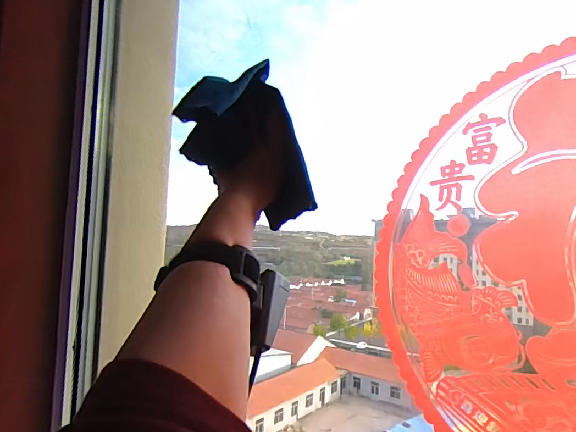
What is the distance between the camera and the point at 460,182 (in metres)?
0.29

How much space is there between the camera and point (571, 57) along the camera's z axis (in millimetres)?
248

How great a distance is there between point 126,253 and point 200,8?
636 mm

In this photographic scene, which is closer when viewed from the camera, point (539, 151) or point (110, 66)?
point (539, 151)

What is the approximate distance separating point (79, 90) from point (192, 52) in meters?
0.29

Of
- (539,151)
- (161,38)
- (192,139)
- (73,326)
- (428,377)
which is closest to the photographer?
(539,151)

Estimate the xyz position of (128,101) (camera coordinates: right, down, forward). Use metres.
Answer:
(-0.319, -0.232, 0.841)

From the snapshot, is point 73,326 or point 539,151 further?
point 73,326

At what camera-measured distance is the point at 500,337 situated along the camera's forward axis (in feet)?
0.88

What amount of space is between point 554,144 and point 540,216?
4.9cm

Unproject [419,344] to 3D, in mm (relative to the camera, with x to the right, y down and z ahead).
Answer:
(105, 103, 310)

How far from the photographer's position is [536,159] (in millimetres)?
257

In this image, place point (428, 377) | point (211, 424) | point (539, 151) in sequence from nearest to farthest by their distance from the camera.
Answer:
1. point (211, 424)
2. point (539, 151)
3. point (428, 377)

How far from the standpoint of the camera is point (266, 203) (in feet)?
1.35

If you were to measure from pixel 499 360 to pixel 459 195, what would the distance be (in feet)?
0.40

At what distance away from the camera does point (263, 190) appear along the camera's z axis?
0.41m

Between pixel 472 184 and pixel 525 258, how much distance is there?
0.06m

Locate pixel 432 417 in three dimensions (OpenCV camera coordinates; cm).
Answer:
(11.2, 15.6, 29.7)

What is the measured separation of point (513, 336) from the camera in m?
0.26

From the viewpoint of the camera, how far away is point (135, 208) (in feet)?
2.77

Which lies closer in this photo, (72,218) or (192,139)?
(192,139)

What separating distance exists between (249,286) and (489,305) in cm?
17.7

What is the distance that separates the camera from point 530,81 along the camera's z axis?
0.27 meters
